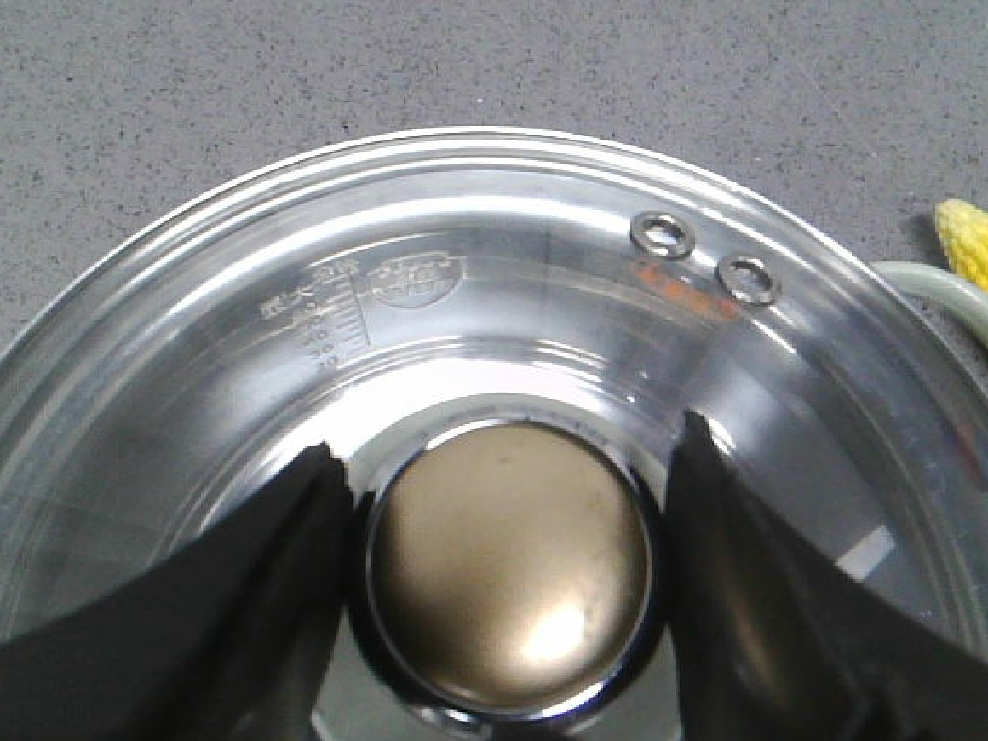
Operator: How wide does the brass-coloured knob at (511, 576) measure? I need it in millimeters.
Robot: Somewhere near 36 mm.
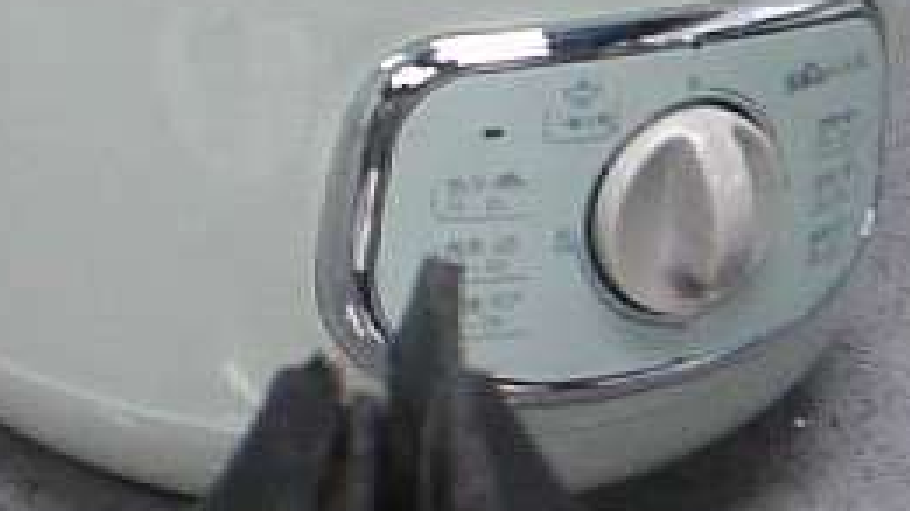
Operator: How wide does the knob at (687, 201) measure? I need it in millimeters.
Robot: Somewhere near 39 mm.
